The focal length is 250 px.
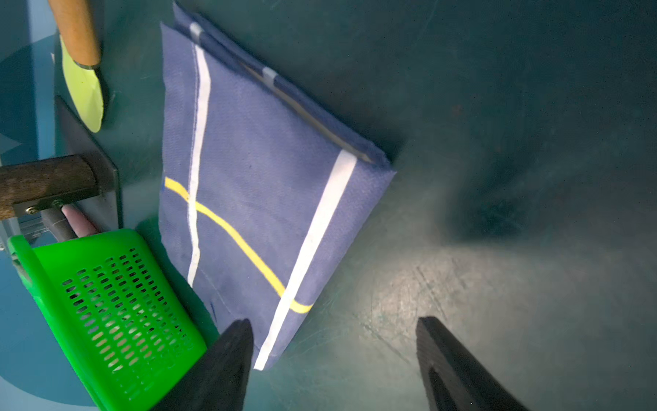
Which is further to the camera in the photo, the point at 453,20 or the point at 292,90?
the point at 292,90

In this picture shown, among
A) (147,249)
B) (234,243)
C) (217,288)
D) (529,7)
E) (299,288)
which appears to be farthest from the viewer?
(147,249)

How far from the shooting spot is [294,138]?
0.125 m

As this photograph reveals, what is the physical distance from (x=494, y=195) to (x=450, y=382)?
0.208ft

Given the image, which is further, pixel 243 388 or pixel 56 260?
pixel 56 260

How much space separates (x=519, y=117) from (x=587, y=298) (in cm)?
6.7

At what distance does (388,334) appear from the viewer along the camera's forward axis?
14.7 centimetres

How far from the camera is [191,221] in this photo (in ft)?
0.687

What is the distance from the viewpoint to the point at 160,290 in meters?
0.295

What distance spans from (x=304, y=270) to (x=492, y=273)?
3.80 inches

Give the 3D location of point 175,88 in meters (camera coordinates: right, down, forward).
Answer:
(-0.103, -0.073, 0.164)

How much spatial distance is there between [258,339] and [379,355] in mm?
107

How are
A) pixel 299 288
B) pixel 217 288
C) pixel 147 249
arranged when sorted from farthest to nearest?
pixel 147 249 → pixel 217 288 → pixel 299 288

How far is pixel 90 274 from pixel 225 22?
27.1cm

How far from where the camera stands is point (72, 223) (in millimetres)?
414

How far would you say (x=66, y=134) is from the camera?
0.332 m

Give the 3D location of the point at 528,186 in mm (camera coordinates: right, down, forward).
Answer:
(72, -6, 90)

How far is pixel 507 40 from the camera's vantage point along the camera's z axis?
0.080 meters

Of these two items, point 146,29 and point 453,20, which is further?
point 146,29

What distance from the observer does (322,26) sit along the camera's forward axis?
0.108m

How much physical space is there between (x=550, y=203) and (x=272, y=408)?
310mm

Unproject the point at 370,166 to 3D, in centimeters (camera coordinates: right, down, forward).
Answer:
(1.8, -1.6, 10.7)

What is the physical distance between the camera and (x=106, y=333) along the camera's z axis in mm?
243
